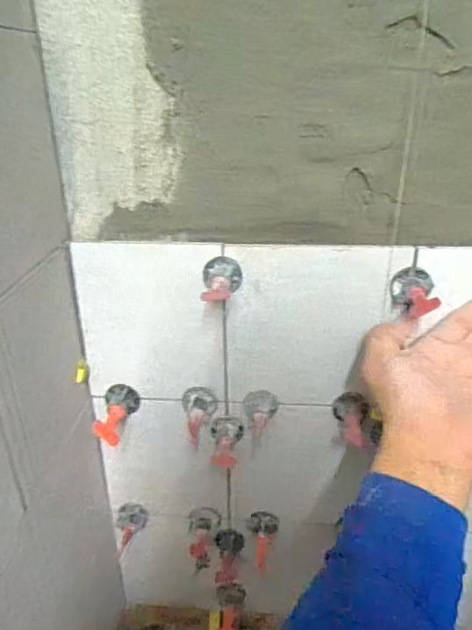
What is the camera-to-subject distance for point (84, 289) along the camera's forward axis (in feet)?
1.401

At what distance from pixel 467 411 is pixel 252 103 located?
0.271 metres

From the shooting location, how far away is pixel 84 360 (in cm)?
45.1

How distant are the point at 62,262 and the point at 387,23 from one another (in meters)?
0.294

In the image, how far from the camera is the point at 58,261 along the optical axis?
1.275 ft

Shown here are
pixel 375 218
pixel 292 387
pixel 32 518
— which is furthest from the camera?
pixel 292 387

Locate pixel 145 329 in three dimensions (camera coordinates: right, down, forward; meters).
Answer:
(-0.081, 0.013, 0.444)

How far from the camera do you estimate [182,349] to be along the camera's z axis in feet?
1.464

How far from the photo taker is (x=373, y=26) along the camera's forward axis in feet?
1.123

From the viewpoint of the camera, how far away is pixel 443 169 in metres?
0.382

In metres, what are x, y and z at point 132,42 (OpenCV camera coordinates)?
(-0.075, -0.197, 0.361)

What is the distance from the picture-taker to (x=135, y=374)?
46.0cm

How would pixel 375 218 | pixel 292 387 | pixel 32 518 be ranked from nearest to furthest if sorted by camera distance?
pixel 32 518 < pixel 375 218 < pixel 292 387

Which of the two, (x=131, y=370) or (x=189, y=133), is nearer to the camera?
(x=189, y=133)

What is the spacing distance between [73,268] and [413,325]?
278 mm

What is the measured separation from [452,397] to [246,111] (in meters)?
0.256

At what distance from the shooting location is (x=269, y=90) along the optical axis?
1.210 feet

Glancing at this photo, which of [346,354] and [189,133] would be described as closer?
[189,133]

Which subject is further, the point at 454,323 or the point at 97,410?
the point at 97,410

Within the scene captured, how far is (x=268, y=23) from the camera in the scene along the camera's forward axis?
1.145ft

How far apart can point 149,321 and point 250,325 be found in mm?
89

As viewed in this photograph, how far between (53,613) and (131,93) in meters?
0.410

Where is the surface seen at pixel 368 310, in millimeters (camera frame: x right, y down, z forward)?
(109, -4, 412)
